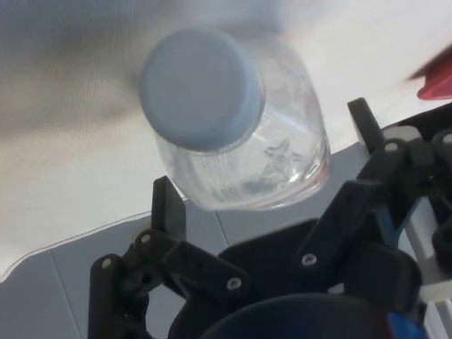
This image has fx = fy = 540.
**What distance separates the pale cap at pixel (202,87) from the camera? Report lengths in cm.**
14.2 centimetres

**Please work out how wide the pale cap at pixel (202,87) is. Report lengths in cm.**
3.2 centimetres

